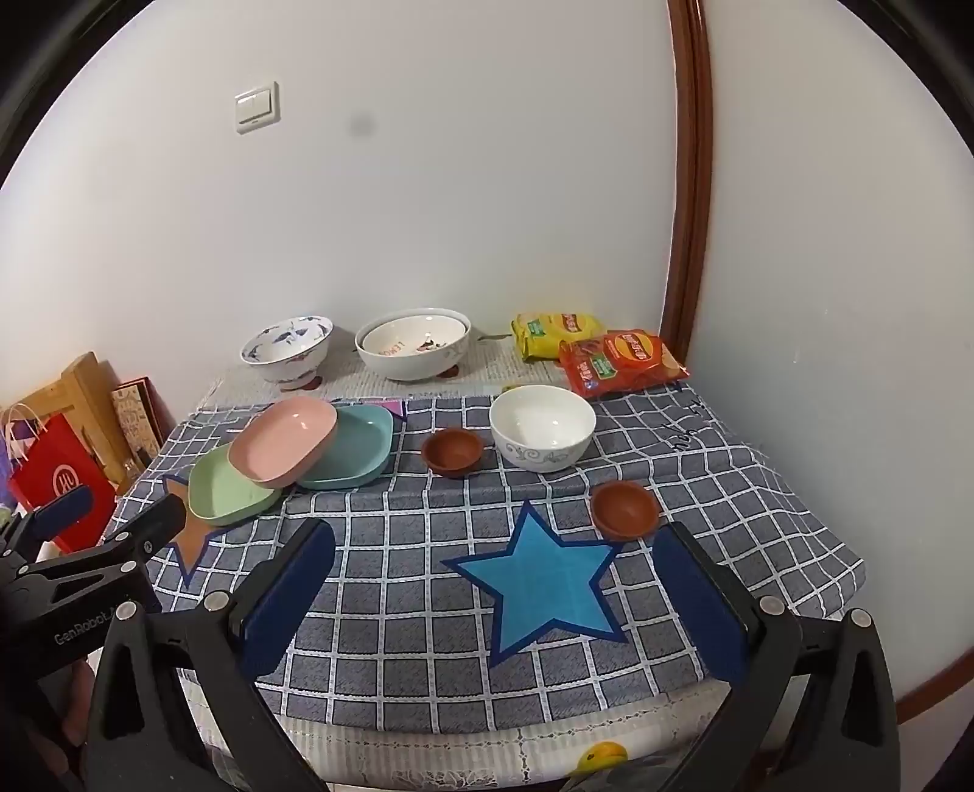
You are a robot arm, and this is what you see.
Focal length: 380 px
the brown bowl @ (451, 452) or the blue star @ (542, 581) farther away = brown bowl
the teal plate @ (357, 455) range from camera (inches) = 17.9
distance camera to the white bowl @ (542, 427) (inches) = 18.2
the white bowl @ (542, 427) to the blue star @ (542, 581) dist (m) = 0.199
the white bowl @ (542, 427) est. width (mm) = 118
